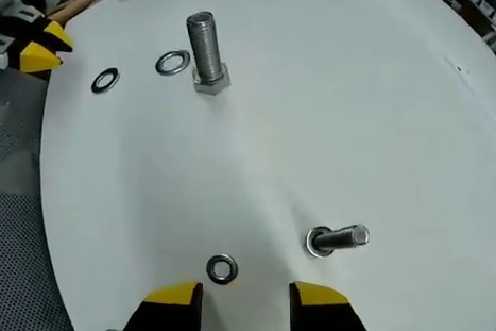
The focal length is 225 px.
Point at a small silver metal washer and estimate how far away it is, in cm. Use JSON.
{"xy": [220, 270], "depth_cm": 13.6}
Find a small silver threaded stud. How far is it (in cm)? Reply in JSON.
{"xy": [338, 240], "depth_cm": 9.6}
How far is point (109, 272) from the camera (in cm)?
13.7
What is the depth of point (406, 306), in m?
0.117
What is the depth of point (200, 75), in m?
0.164
